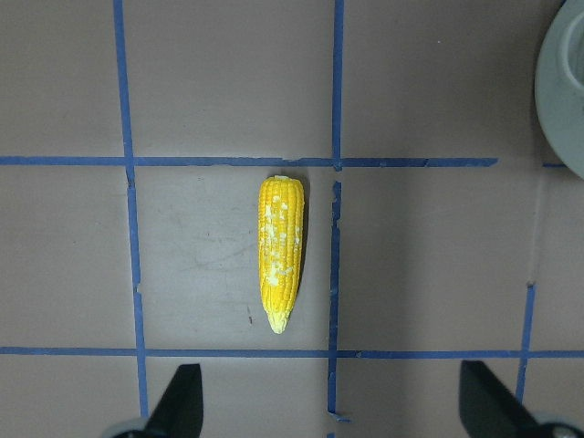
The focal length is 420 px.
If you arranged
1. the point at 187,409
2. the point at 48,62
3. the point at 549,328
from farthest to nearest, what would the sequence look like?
the point at 549,328, the point at 48,62, the point at 187,409

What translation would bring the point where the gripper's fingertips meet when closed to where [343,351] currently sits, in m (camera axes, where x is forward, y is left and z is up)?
(0.367, -0.049, -0.106)

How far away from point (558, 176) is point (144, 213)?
0.48 metres

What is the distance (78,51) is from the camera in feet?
1.51

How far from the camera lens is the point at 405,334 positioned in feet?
1.71

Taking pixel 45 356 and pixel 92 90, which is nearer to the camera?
pixel 92 90

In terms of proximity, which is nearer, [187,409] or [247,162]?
[187,409]

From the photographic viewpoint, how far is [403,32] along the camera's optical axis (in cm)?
45.6

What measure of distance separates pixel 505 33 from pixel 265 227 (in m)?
0.33

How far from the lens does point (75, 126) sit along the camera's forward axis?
476mm

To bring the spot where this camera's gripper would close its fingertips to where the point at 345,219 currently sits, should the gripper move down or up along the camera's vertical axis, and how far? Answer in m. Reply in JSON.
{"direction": "up", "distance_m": 0.059}

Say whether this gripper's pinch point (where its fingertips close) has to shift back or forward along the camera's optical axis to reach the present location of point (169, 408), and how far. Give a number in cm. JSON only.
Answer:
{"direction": "back", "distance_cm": 4.4}

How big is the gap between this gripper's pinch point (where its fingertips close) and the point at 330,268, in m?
0.35

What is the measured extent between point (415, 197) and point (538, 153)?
0.15 meters

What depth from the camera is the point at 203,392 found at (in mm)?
538

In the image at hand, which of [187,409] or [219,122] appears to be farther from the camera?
[219,122]

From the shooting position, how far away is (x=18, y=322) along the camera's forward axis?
0.52 metres

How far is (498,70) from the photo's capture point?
464 mm

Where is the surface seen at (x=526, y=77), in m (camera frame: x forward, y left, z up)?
(0.466, -0.255, 0.158)

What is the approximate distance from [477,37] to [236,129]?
280 millimetres

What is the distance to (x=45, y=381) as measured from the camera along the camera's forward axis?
21.07 inches

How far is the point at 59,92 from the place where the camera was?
469mm

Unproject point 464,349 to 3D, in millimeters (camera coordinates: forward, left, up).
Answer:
(526, -211, -161)

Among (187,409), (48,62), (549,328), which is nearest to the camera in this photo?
(187,409)

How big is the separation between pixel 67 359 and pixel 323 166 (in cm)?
39.9

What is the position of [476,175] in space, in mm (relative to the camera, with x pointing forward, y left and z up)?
(485, -209, 52)

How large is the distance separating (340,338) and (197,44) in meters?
0.38
